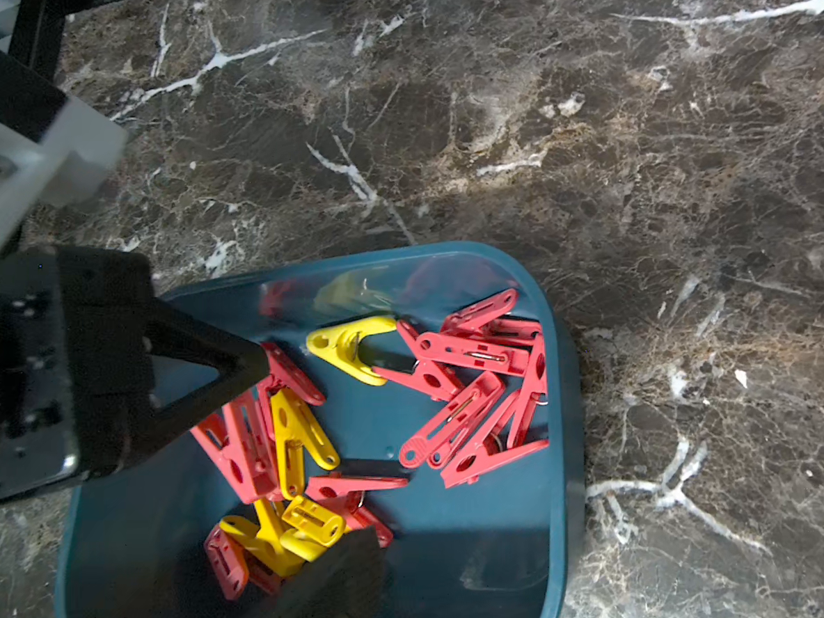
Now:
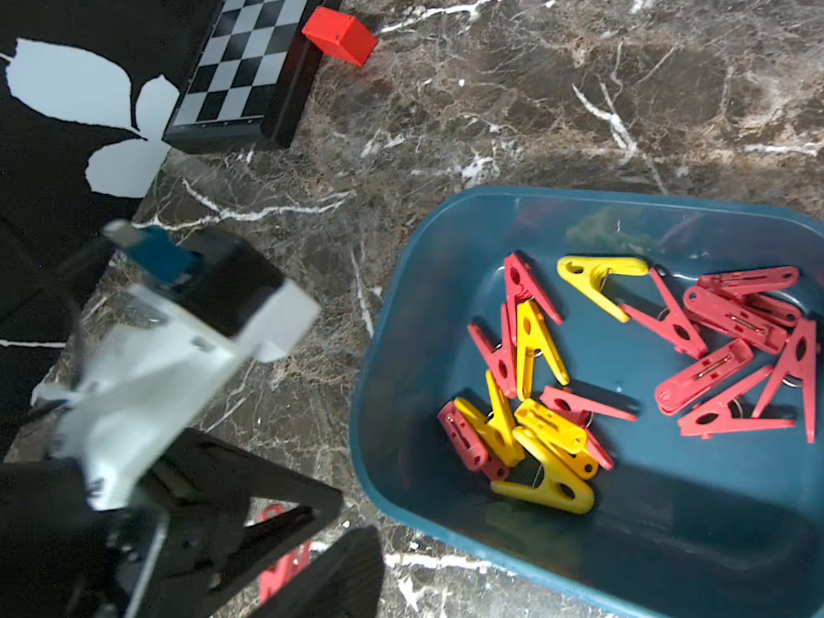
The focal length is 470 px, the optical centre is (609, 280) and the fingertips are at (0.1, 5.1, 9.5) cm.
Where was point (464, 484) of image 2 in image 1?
[236, 611]
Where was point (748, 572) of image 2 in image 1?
[520, 603]
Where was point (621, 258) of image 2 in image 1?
[365, 319]
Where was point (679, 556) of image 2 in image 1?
[464, 613]
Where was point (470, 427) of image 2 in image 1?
[236, 547]
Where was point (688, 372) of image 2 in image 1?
[434, 422]
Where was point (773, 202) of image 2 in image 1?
[509, 222]
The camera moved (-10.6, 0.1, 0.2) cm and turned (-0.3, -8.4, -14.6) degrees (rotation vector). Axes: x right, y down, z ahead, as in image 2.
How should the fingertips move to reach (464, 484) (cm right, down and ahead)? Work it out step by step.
Same point in image 1: (236, 611)
Lens distortion: small
Corrected for the turn = (236, 611) rotated by (0.3, 8.4, 14.6) degrees = (277, 488)
Disparity in x = 277 - 464 = -187 px
Pixels from centre = 277 - 609 = -332 px
Depth = (focal length · move right - pixels from centre · move ahead) / disparity = (470 · (-10.6) - (-332) · 0.2) / (-187) = (-4982 - (-66.4)) / (-187) = -4915.6 / (-187) = 26.3 cm
Right of the camera ≈ -8.1 cm
Down from the camera ≈ 10.7 cm
From the fingertips = (right, down, depth) - fingertips = (-8.1, 10.7, 26.3) - (0.1, 5.1, 9.5) = (-8.2, 5.6, 16.8) cm
Would closing now pinch that exact spot? no
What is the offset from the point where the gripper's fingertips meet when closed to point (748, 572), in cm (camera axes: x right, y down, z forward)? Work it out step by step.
Same point in image 1: (520, 603)
Lens distortion: small
Corrected for the turn = (520, 603) rotated by (0.3, 8.4, 14.6) degrees = (514, 567)
Disparity in x = 514 - 748 = -234 px
Pixels from centre = 514 - 609 = -95 px
Depth = (focal length · move right - pixels from centre · move ahead) / disparity = (470 · (-10.6) - (-95) · 0.2) / (-234) = (-4982 - (-19)) / (-234) = -4963 / (-234) = 21.2 cm
Right of the camera ≈ 6.3 cm
Down from the camera ≈ 12.3 cm
From the fingertips = (right, down, depth) - fingertips = (6.3, 12.3, 21.2) - (0.1, 5.1, 9.5) = (6.2, 7.2, 11.7) cm
Would closing now pinch that exact spot? no
